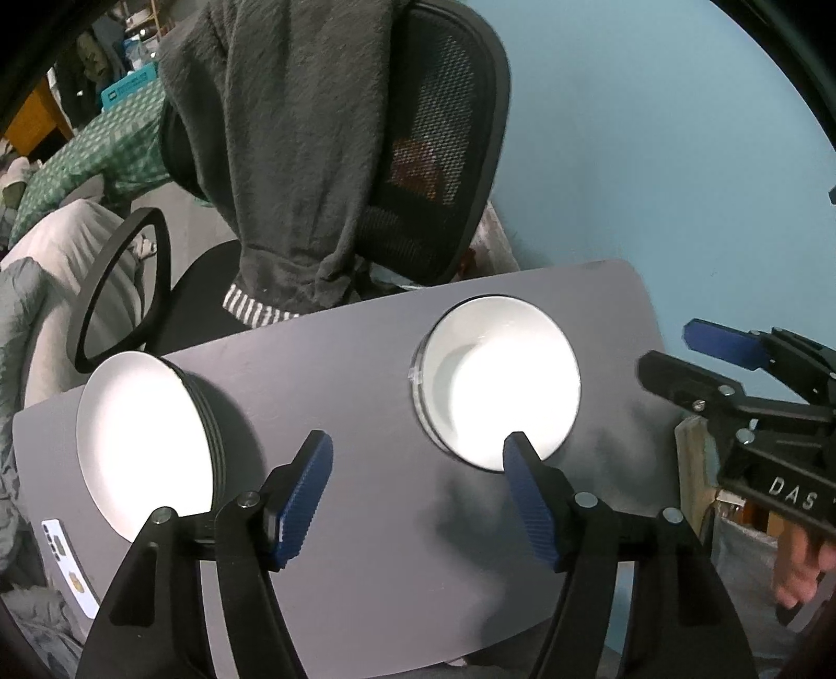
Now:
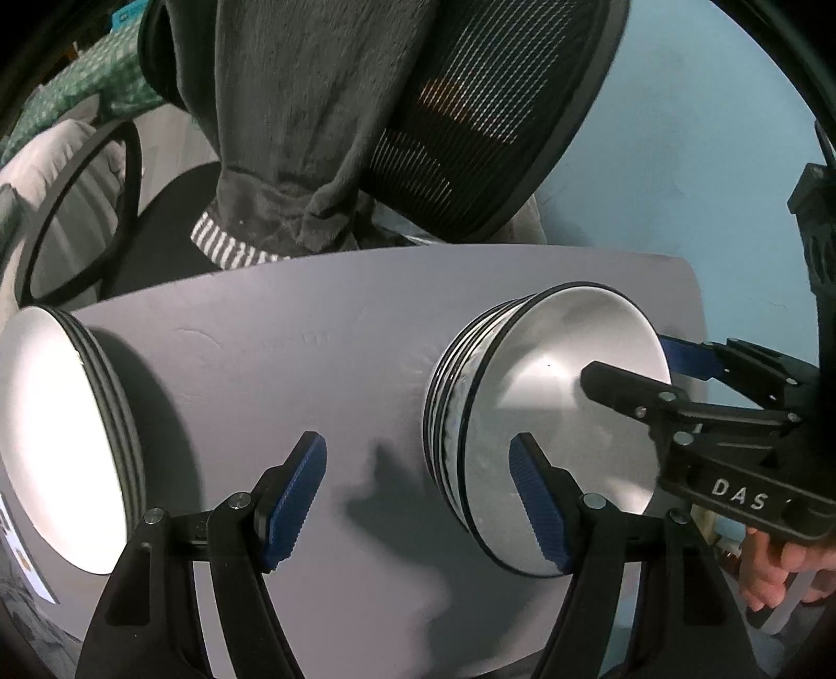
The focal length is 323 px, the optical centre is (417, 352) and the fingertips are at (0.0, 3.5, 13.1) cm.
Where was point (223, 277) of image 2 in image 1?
[254, 334]
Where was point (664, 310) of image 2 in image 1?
[617, 310]
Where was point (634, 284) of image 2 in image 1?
[577, 294]
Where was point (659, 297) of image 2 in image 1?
[609, 299]
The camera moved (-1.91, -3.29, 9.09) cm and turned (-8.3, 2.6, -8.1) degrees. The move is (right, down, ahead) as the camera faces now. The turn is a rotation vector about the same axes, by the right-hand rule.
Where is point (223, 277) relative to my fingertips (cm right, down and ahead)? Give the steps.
Same point in image 1: (254, 334)
Lens distortion: too large to triangulate
Depth by eye: about 15.0 cm
Right of the camera: about -10.6 cm
Down from the camera: about -4.1 cm
Offset = (right, down, depth) - fingertips = (-10.6, -4.1, 15.0) - (0.0, 3.5, 13.1) = (-10.6, -7.6, 1.9) cm
Would the fingertips close on that exact spot? no
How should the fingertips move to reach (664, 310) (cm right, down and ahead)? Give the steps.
Same point in image 1: (617, 310)
Lens distortion: too large to triangulate
Depth by eye: about 21.7 cm
Right of the camera: about 21.4 cm
Down from the camera: about -3.6 cm
Offset = (right, down, depth) - fingertips = (21.4, -3.6, 21.7) - (0.0, 3.5, 13.1) = (21.4, -7.1, 8.6) cm
Would the fingertips close on that exact spot? no
